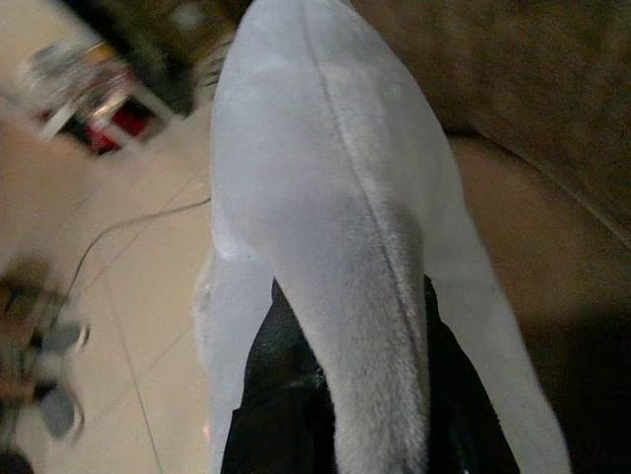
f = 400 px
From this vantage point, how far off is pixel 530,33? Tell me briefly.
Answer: Depth: 365 millimetres.
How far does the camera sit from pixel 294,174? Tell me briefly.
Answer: That's 73 millimetres.
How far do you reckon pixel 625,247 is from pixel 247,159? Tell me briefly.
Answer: Close to 463 millimetres.
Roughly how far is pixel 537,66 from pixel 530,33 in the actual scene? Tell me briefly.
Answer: It comes to 31 millimetres.
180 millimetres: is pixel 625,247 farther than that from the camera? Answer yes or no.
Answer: Yes.
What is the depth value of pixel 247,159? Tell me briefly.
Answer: About 89 millimetres.
